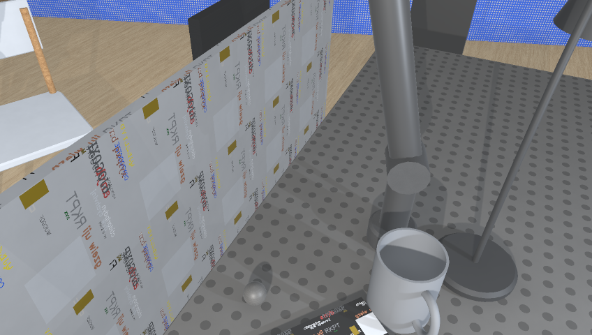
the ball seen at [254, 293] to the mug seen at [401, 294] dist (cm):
17.9
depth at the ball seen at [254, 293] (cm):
55.9
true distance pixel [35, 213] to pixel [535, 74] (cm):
109.7
